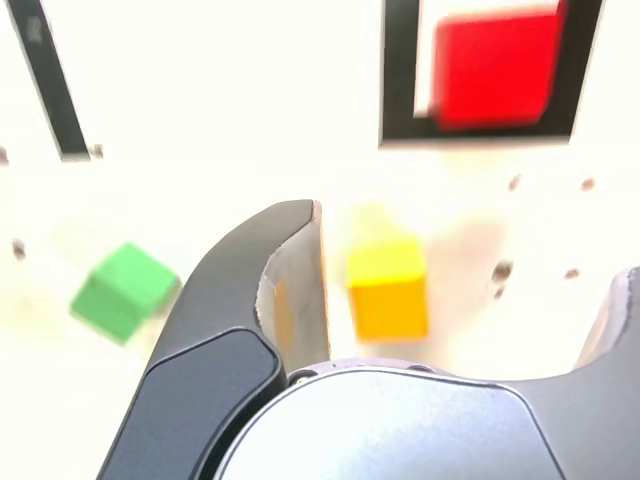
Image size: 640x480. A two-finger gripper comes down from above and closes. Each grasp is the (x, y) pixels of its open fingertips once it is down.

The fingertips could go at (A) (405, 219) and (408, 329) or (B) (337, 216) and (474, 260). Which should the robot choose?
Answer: A

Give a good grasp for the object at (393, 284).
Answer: [[334, 285], [439, 275]]

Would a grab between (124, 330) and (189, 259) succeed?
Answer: Yes

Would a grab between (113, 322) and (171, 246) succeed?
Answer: Yes

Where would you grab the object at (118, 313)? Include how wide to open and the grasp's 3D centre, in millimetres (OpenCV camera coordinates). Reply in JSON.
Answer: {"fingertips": [[92, 254], [174, 311]], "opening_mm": 63, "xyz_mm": [-120, 28, 255]}

